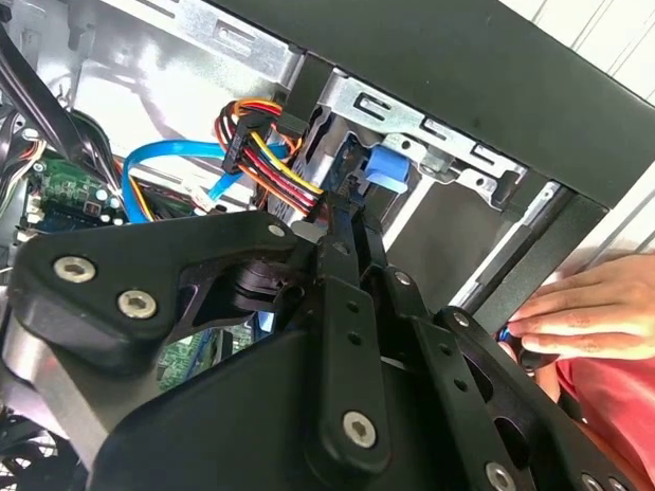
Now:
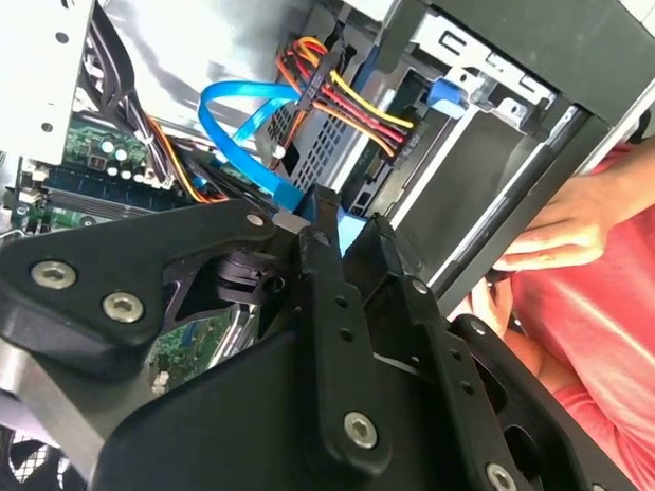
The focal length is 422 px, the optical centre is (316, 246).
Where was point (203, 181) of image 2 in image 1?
hidden
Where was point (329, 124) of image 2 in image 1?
hidden
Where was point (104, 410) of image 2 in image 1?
on the gripper
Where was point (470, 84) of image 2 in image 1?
[415, 151]
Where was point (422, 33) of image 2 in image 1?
[333, 95]
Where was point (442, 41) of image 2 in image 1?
[359, 105]
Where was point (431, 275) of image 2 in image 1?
hidden
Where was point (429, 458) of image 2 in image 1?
on the gripper
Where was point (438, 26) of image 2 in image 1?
[351, 88]
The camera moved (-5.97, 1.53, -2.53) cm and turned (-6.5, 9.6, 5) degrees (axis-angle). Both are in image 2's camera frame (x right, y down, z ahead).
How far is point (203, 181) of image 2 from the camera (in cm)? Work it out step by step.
Match in image 1: hidden, so can't triangulate
Estimated depth ≈ 29.1 cm
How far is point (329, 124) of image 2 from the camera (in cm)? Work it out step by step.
Match in image 1: hidden, so can't triangulate
Estimated depth ≈ 22.9 cm
